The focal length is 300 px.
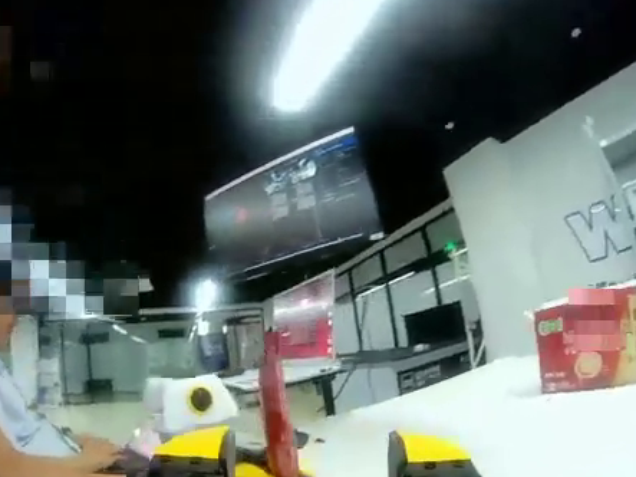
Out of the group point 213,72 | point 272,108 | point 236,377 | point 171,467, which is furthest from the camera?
point 272,108

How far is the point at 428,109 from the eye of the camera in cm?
233.2

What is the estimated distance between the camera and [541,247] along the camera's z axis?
2.213 m

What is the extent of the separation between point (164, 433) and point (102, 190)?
3288 mm

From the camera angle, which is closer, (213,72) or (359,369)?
(213,72)

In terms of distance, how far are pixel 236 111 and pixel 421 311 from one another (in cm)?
318.2

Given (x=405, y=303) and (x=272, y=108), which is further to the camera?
(x=405, y=303)

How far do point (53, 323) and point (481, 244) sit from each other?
22.319 feet

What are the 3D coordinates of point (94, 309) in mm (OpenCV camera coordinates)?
(-4022, 1087, 4239)

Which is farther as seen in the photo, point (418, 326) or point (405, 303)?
point (405, 303)

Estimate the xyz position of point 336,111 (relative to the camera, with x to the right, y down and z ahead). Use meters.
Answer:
(0.154, -1.062, 2.355)

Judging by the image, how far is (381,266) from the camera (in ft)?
15.967

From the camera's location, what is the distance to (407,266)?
4.473m

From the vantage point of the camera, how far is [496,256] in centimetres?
245.1

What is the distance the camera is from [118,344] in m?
4.320

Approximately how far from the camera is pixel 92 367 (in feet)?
13.070

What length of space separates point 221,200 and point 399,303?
4005 millimetres

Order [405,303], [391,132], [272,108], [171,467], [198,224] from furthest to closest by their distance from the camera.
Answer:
[405,303]
[198,224]
[391,132]
[272,108]
[171,467]

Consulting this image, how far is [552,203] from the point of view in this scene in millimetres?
2133

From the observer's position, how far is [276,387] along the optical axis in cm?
14.7

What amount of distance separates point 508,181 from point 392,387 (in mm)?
2110

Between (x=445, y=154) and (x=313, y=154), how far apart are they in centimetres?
249.3

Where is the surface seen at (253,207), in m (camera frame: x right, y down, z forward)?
(-0.208, -0.103, 0.967)
